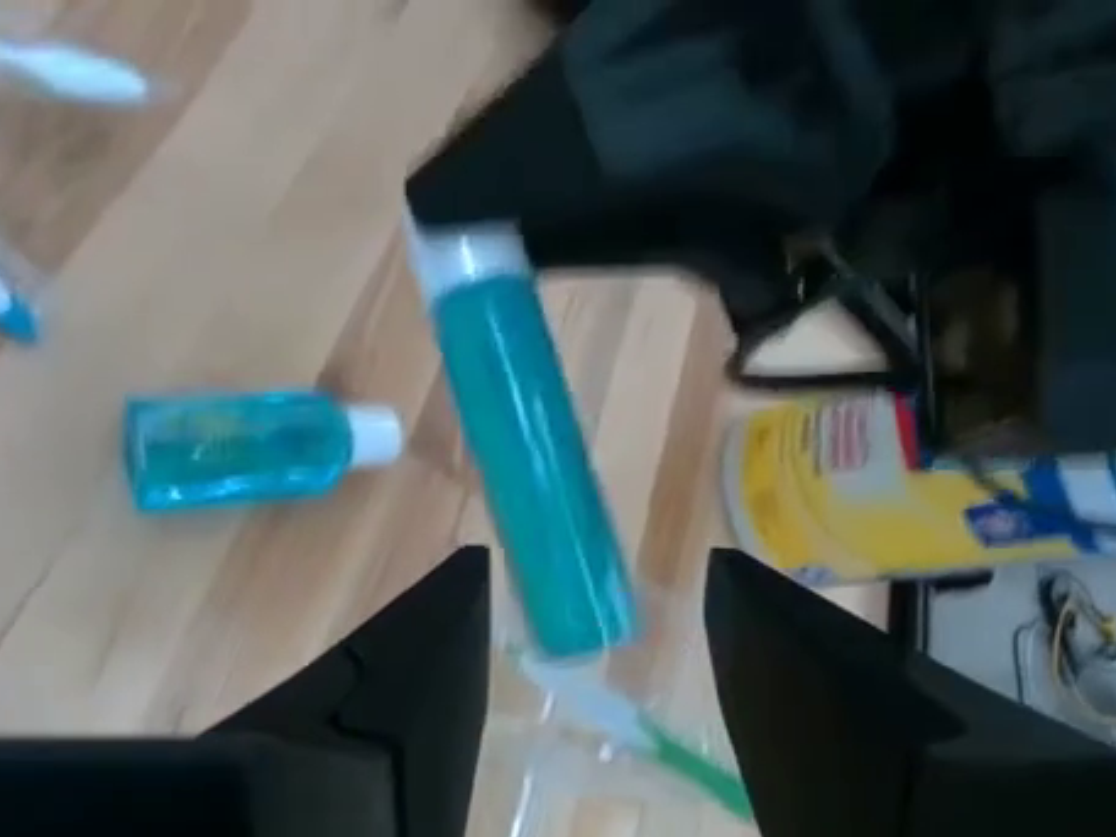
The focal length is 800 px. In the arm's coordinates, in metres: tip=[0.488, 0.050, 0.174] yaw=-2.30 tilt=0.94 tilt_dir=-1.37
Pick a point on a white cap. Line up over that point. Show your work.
White cap: pixel (373, 419)
Going straight down, the gripper lands at: (176, 658)
Gap right in the picture ≈ 0.049 m
Gap up in the picture ≈ 0.084 m
Picture right, in the arm's axes = (cos(yaw), sin(yaw)) = (cos(-2.30), sin(-2.30)) = (-0.666, -0.746)
Picture up, in the arm's axes = (-sin(yaw), cos(yaw)) = (0.746, -0.666)
Move = gap right × picture right + gap up × picture up = 0.049 × (-0.666, -0.746) + 0.084 × (0.746, -0.666) = (0.030, -0.092) m
Target = tip + move = (0.488, 0.050) + (0.030, -0.092) = (0.518, -0.042) m
Length of the move = √(0.030² + (-0.092)²) = 0.097 m
Already lined up (within 0.02 m)? 0.097 ≥ 0.02, so no
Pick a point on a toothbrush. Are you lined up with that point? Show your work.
Toothbrush: pixel (603, 710)
Going straight down, the gripper lands at: (176, 658)
Gap right in the picture ≈ 0.126 m
Gap up in the picture ≈ -0.013 m
Picture right, in the arm's axes = (cos(yaw), sin(yaw)) = (cos(-2.30), sin(-2.30)) = (-0.666, -0.746)
Picture up, in the arm's axes = (-sin(yaw), cos(yaw)) = (0.746, -0.666)
Move = gap right × picture right + gap up × picture up = 0.126 × (-0.666, -0.746) + (-0.013) × (0.746, -0.666) = (-0.094, -0.085) m
Target = tip + move = (0.488, 0.050) + (-0.094, -0.085) = (0.394, -0.035) m
Length of the move = √((-0.094)² + (-0.085)²) = 0.127 m
Lined up (within 0.02 m)? 0.127 ≥ 0.02, so no
